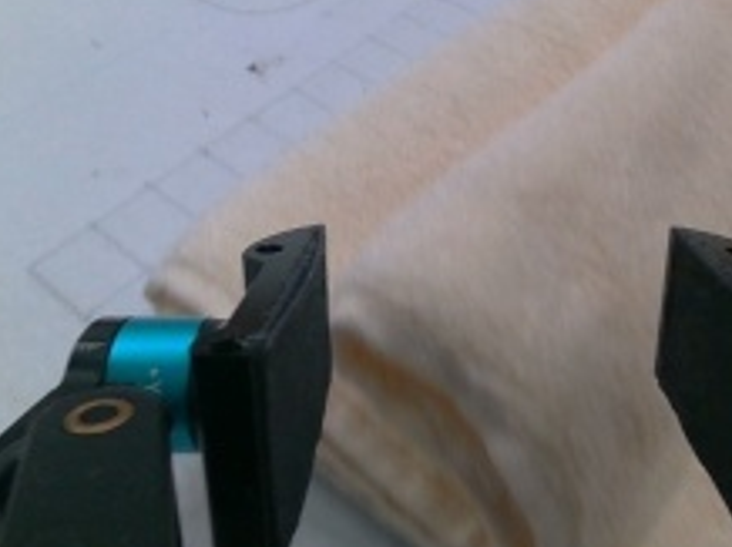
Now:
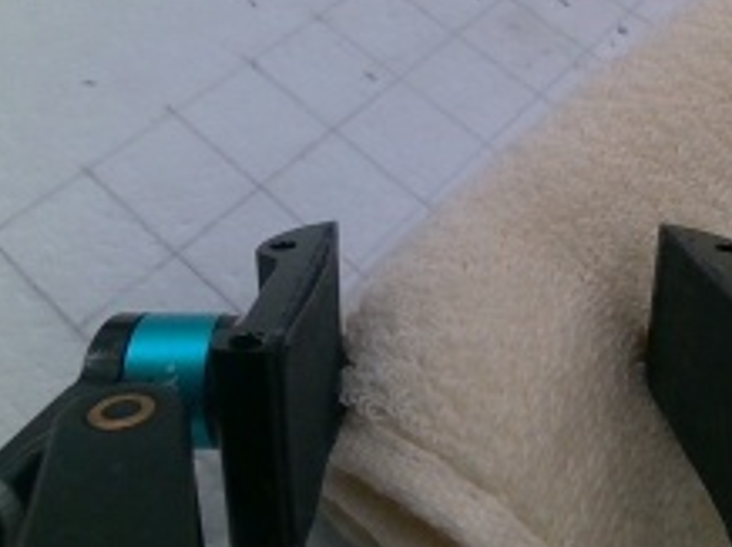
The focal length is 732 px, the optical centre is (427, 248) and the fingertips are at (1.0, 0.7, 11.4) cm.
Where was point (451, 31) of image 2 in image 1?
[344, 119]
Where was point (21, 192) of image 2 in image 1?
[50, 241]
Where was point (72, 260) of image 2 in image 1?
[86, 281]
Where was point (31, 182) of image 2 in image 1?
[57, 235]
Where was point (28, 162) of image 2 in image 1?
[54, 223]
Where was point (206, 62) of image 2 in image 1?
[173, 153]
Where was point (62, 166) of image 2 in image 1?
[77, 224]
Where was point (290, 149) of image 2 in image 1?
[232, 205]
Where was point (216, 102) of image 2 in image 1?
[180, 177]
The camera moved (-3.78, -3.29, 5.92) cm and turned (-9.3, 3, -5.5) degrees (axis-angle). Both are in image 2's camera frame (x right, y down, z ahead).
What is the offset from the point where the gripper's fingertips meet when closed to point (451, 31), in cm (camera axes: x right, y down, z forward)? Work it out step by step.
Same point in image 1: (344, 119)
Lens distortion: small
With the camera's turn undone = (344, 119) rotated by (9.3, -3, 5.5) degrees = (320, -19)
Disparity in x = 320 - 451 = -131 px
Pixels from centre = 320 - 427 = -107 px
Depth = (focal length × move right - pixels from centre × move ahead) / disparity = (732 × (-3.78) - (-107) × 5.92) / (-131) = (-2766.96 - (-633.44)) / (-131) = -2133.52 / (-131) = 16.3 cm
Right of the camera = (x - centre x) × depth / focal length = (451 - 427) × 16.3 / 732 = 0.5 cm
Down from the camera = (y - centre y) × depth / focal length = (31 - 248) × 16.3 / 732 = -4.8 cm
Offset = (right, down, depth) - fingertips = (0.5, -4.8, 16.3) - (1.0, 0.7, 11.4) = (-0.5, -5.5, 4.9) cm
Is that point where the fingertips would close? no
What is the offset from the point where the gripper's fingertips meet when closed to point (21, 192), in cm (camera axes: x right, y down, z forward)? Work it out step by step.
Same point in image 1: (50, 241)
Lens distortion: small
With the camera's turn undone = (50, 241) rotated by (9.3, -3, 5.5) degrees = (1, 79)
Disparity in y = 79 - 192 = -113 px
Pixels from centre = 79 - 248 = -169 px
Depth = (focal length × move down - pixels from centre × move ahead) / disparity = (732 × (-3.29) - (-169) × 5.92) / (-113) = (-2408.28 - (-1000.48)) / (-113) = -1407.8 / (-113) = 12.5 cm
Right of the camera = (x - centre x) × depth / focal length = (21 - 427) × 12.5 / 732 = -6.9 cm
Down from the camera = (y - centre y) × depth / focal length = (192 - 248) × 12.5 / 732 = -1.0 cm
Offset = (right, down, depth) - fingertips = (-6.9, -1.0, 12.5) - (1.0, 0.7, 11.4) = (-7.9, -1.7, 1.1) cm
Is that point where the fingertips would close? no
